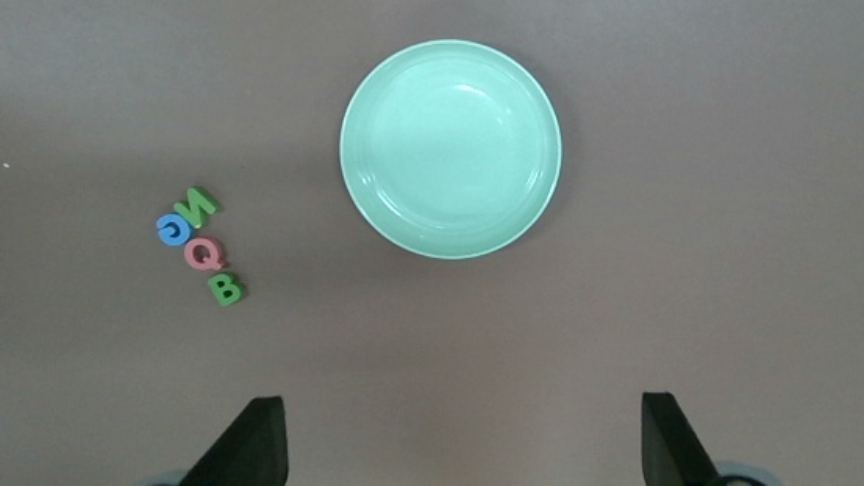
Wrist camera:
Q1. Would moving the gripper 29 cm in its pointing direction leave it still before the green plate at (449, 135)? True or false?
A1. true

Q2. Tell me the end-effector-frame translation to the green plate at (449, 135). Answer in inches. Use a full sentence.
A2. The TCP reaches the green plate at (449, 135) after a tool-frame translation of 1.4 in left, 2.3 in up and 16.0 in forward.

